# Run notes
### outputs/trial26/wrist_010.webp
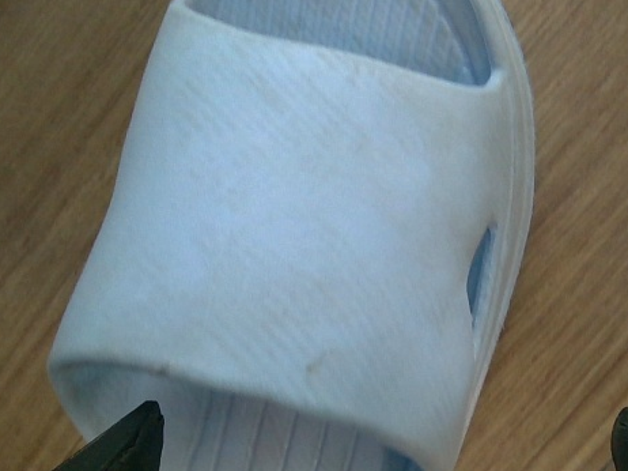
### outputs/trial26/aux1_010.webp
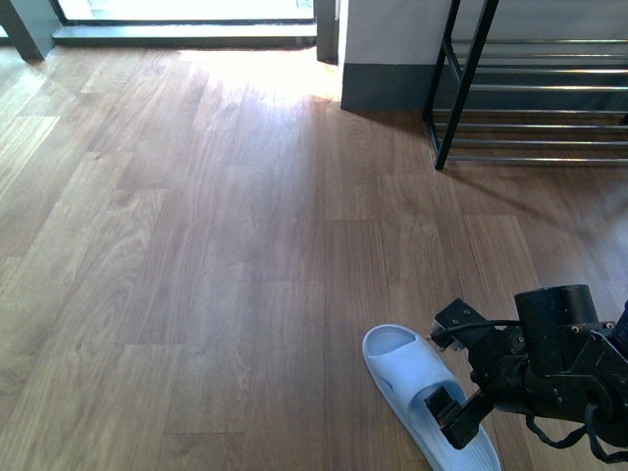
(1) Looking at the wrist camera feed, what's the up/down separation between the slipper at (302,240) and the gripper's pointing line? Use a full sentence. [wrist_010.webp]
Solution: From the hand camera's perspective, the slipper at (302,240) is offset from the gripper centerline by 3.2 cm up.
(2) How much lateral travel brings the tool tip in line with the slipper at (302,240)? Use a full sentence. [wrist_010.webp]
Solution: To be in line with the slipper at (302,240), the fingertips should slide 1.5 cm left.
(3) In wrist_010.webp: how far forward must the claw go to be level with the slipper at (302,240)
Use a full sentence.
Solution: The fingertips would draw level with the slipper at (302,240) after a forward move of 1.1 cm.
